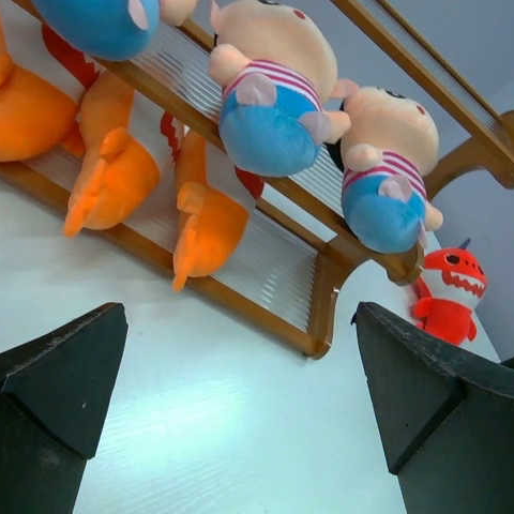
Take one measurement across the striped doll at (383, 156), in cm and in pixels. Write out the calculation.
Actual span ≈ 16.0 cm
Endpoints: (381, 89), (387, 252)
Span in the image = √((387 − 381)² + (252 − 89)²) = 163 px
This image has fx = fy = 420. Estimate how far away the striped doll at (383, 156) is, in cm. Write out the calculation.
Distance from the camera = focal length × actual span / span in the image = 420 × 16.0 / 163 = 41.2 cm
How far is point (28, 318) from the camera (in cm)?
34.9
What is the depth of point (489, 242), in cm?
88.1
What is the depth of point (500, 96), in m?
0.868
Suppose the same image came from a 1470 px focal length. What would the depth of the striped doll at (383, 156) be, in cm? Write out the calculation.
Distance from the camera = focal length × actual span / span in the image = 1470 × 16.0 / 163 = 144.3 cm
